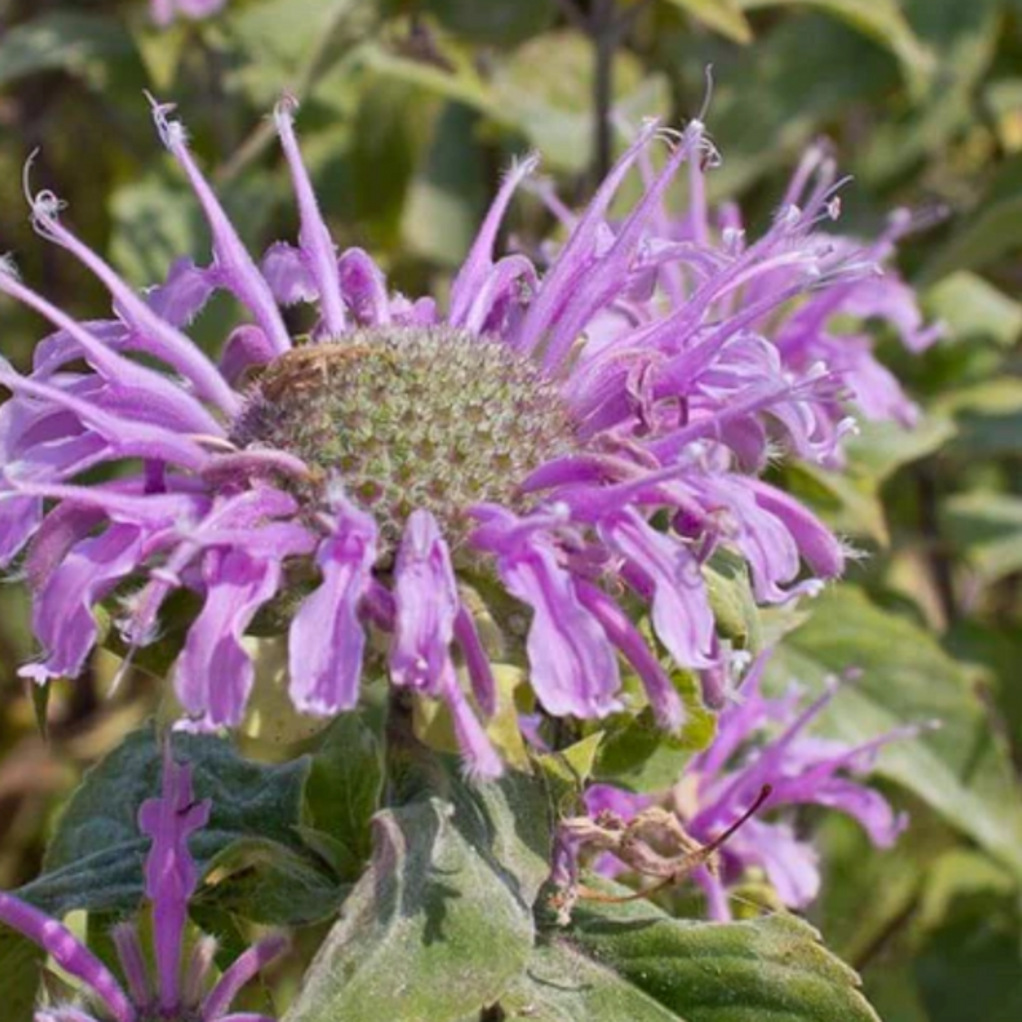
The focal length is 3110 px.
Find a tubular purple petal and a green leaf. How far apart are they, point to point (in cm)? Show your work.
Tubular purple petal: pixel (171, 874), depth: about 20.1 cm
Green leaf: pixel (409, 941), depth: about 18.4 cm
Gap across the image: about 1.6 cm
Depth gap = 20.1 - 18.4 = 1.7 cm
Total distance = sqrt(gap across the image^2 + depth gap^2) = sqrt(1.6^2 + 1.7^2) = 2.3 cm
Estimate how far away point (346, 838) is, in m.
0.20
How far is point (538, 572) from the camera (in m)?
0.19
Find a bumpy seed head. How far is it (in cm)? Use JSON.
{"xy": [411, 419], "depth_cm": 19.8}
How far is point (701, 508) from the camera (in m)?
0.19
